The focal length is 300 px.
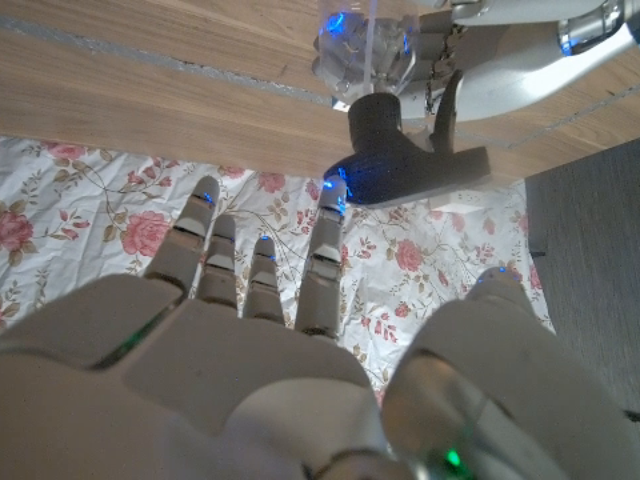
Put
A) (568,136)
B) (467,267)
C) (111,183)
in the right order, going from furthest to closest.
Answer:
1. (467,267)
2. (568,136)
3. (111,183)

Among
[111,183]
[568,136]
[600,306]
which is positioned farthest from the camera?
[600,306]

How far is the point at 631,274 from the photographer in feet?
4.790

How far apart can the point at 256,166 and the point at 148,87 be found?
10.14 inches

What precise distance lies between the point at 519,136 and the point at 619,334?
1508 mm

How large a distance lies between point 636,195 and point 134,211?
2047mm

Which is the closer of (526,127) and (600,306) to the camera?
(526,127)

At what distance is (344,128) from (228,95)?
19.5 cm

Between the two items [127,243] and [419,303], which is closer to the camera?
[127,243]

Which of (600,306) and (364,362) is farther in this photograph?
(600,306)

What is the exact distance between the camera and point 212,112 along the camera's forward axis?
44.1 centimetres

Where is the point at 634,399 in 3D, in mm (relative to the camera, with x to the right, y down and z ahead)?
(1454, 686, 1429)

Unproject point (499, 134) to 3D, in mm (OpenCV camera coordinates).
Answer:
(325, -178, 564)

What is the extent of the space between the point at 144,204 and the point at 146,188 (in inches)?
1.13

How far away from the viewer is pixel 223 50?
337 millimetres

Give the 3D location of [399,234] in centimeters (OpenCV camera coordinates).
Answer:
(19.7, -1.3, 75.6)

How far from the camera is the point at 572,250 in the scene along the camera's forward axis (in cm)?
163.8

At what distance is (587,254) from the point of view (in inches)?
62.50

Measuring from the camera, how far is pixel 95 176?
514 millimetres

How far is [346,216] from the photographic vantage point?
2.307ft

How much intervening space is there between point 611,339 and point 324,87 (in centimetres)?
189.4

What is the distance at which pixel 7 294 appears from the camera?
0.438m

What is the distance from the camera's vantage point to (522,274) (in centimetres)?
87.4
